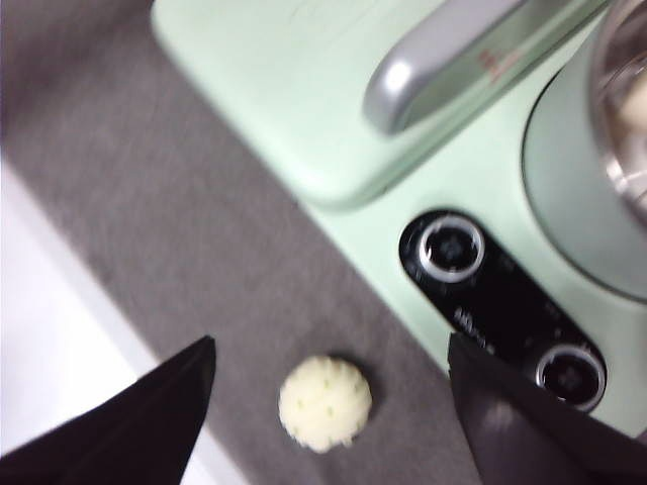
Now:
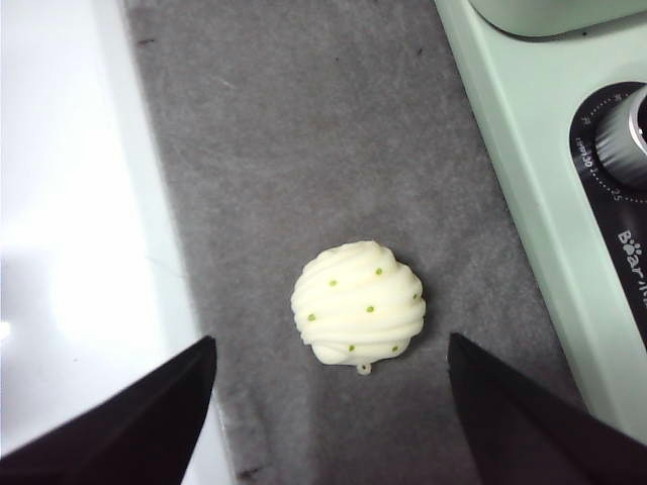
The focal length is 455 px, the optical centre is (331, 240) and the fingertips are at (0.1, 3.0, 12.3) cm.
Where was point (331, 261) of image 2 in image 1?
[295, 384]
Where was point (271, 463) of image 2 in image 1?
out of view
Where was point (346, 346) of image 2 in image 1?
[326, 437]
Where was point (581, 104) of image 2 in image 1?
[401, 238]
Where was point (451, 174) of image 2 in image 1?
[352, 281]
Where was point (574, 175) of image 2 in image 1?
[414, 285]
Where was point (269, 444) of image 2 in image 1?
out of view
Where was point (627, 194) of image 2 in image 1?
[450, 286]
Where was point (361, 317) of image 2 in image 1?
[327, 419]
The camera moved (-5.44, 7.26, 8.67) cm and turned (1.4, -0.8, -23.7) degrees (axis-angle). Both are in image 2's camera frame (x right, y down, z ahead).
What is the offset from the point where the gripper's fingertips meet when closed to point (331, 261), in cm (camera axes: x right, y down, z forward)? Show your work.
Same point in image 1: (295, 384)
Lens distortion: small
With the camera's turn undone = (295, 384) rotated by (-1.4, 0.8, 23.7) degrees = (244, 370)
Parallax in y = 370 - 261 = 109 px
Pixels from centre = 370 - 240 = 130 px
Depth = (focal length * move down - pixels from centre * move ahead) / parallax = (455 * 7.26 - 130 * 8.67) / 109 = (3303.3 - 1127.1) / 109 = 2176.2 / 109 = 20.0 cm
Right of the camera = (x - centre x) * depth / focal length = (331 - 331) * 20.0 / 455 = 0.0 cm
Down from the camera = (y - centre y) * depth / focal length = (261 - 240) * 20.0 / 455 = 0.9 cm
From the fingertips = (right, down, depth) - fingertips = (0.0, 0.9, 20.0) - (0.1, 3.0, 12.3) = (-0.1, -2.1, 7.7) cm
Would closing now pinch that exact spot? no
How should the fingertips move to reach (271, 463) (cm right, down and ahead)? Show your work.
Same point in image 1: out of view, so can't triangulate
Depth: about 20.4 cm
Right of the camera = (x - centre x) * depth / focal length = (271 - 331) * 20.4 / 455 = -2.7 cm
Down from the camera = (y - centre y) * depth / focal length = (463 - 240) * 20.4 / 455 = 10.0 cm
From the fingertips = (right, down, depth) - fingertips = (-2.7, 10.0, 20.4) - (0.1, 3.0, 12.3) = (-2.8, 7.0, 8.1) cm
Would closing now pinch that exact spot? no
